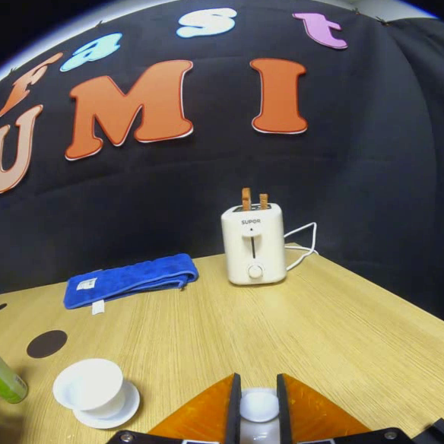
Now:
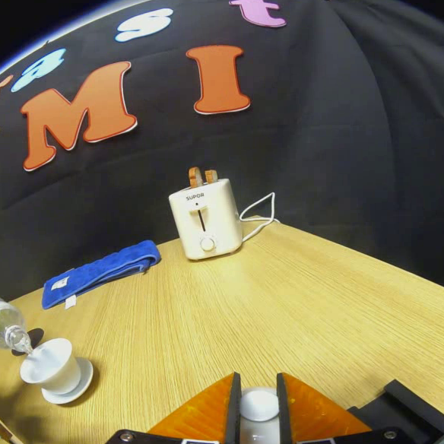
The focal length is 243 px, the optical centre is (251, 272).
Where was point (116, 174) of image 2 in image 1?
[163, 181]
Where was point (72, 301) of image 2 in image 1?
[100, 307]
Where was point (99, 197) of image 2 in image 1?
[142, 201]
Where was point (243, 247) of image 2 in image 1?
[287, 278]
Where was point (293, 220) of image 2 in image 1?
[330, 252]
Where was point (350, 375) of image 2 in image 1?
[401, 414]
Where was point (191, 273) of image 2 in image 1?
[234, 298]
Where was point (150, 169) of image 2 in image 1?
[197, 180]
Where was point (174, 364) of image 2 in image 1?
hidden
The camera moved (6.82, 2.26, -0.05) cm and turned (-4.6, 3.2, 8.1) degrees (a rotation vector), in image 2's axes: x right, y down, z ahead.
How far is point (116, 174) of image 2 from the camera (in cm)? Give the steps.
In image 1: (163, 181)
Lens distortion: too large to triangulate
Depth by eye ≈ 58.5 cm
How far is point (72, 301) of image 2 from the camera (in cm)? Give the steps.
In image 1: (100, 307)
Lens distortion: too large to triangulate
Depth by eye ≈ 45.2 cm
